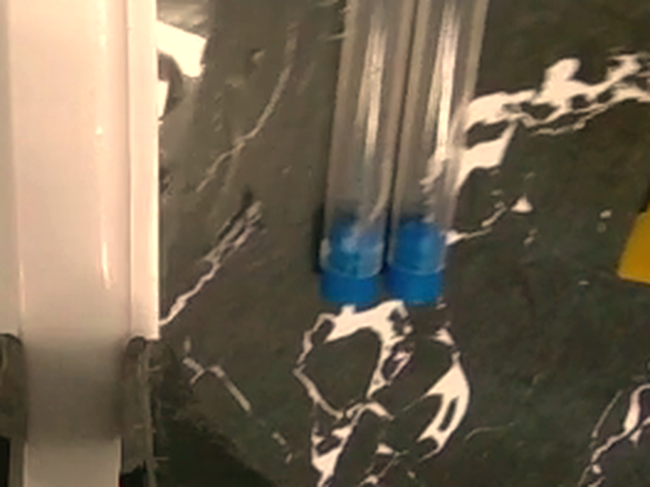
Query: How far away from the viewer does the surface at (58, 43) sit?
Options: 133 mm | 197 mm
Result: 133 mm
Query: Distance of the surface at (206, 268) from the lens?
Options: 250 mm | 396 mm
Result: 250 mm
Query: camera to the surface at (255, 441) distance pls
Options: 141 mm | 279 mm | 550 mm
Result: 279 mm
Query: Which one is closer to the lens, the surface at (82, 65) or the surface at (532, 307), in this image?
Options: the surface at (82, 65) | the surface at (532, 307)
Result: the surface at (82, 65)
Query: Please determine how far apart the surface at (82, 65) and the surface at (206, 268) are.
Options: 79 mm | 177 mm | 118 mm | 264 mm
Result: 118 mm
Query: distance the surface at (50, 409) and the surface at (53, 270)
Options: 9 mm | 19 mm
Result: 19 mm
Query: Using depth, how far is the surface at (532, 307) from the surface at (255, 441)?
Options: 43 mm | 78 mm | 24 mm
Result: 78 mm
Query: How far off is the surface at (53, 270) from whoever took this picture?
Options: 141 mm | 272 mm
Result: 141 mm
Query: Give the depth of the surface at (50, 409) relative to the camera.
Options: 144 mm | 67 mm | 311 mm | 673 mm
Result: 144 mm
